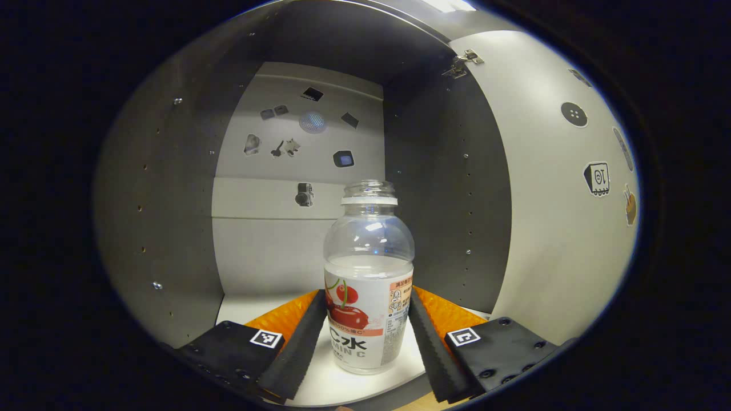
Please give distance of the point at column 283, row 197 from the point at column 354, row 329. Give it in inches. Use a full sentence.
The segment joining the point at column 283, row 197 and the point at column 354, row 329 has a length of 10.0 in.
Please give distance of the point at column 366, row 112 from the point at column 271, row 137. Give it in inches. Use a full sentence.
The segment joining the point at column 366, row 112 and the point at column 271, row 137 has a length of 9.6 in.
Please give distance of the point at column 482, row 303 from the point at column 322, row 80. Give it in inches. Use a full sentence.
The segment joining the point at column 482, row 303 and the point at column 322, row 80 has a length of 23.6 in.
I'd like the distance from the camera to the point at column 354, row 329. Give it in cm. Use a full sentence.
Looking through the camera, the point at column 354, row 329 is about 9.6 cm away.
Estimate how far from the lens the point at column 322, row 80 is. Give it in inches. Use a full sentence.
The estimated depth of the point at column 322, row 80 from the camera is 13.4 in.
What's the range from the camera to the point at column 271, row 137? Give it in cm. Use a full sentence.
Looking through the camera, the point at column 271, row 137 is about 28.3 cm away.
